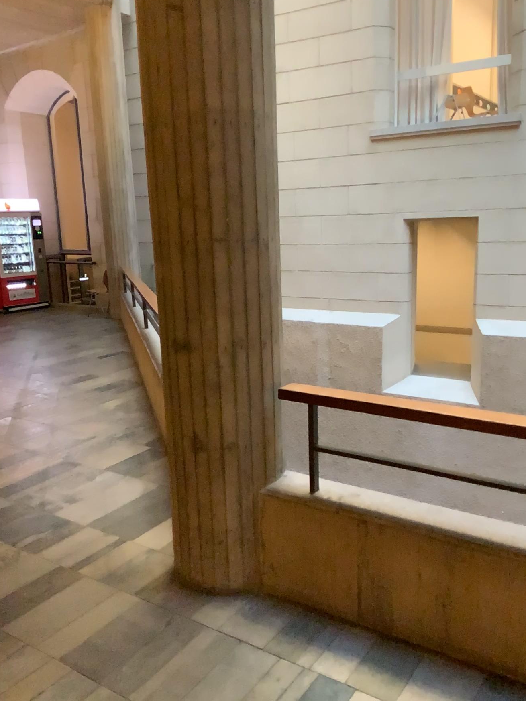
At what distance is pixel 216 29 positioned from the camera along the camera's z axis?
7.64 feet

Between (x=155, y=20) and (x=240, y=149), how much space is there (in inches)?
22.0

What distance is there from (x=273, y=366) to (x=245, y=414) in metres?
0.24

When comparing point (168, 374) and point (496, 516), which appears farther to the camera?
point (168, 374)

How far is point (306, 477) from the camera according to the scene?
2.75 meters

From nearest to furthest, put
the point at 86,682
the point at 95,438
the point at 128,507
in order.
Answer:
the point at 86,682
the point at 128,507
the point at 95,438

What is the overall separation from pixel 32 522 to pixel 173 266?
73.8 inches

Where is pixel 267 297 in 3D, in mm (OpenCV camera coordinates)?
(17, -221, 2637)

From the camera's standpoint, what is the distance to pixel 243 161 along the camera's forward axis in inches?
95.9

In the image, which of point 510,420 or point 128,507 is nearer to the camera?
point 510,420

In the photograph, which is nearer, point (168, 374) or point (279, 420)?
point (168, 374)

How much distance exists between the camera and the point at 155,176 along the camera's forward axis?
250 centimetres

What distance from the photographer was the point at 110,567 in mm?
3036

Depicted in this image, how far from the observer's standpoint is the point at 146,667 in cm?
236

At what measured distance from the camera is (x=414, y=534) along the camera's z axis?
236cm

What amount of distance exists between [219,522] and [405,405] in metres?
0.98

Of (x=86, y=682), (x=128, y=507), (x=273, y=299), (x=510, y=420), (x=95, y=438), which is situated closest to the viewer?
(x=510, y=420)

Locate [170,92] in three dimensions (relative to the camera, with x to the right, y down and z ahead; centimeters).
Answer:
(-34, -96, 238)

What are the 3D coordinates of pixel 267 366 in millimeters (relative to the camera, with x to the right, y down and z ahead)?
(18, 66, 2692)

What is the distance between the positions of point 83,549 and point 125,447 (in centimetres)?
141

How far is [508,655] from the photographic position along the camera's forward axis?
7.34 ft

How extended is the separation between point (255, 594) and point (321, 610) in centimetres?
31

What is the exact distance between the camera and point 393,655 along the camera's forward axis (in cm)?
237
